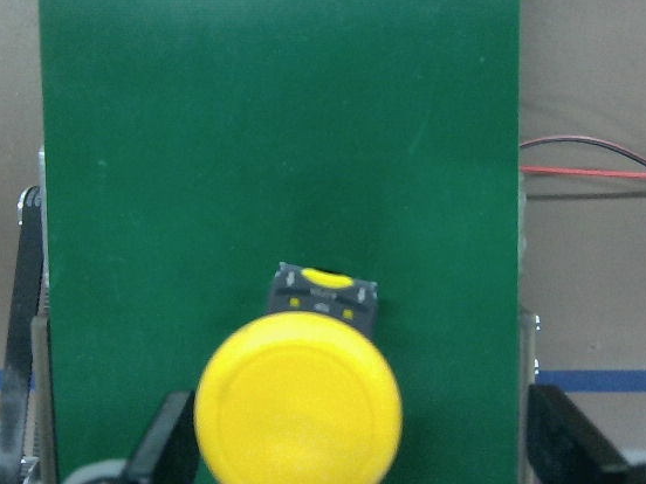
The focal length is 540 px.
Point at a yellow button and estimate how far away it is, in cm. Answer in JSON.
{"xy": [299, 407], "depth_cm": 13.0}
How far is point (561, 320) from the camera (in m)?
0.240
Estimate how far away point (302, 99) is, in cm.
16.9
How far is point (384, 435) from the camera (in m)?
0.131
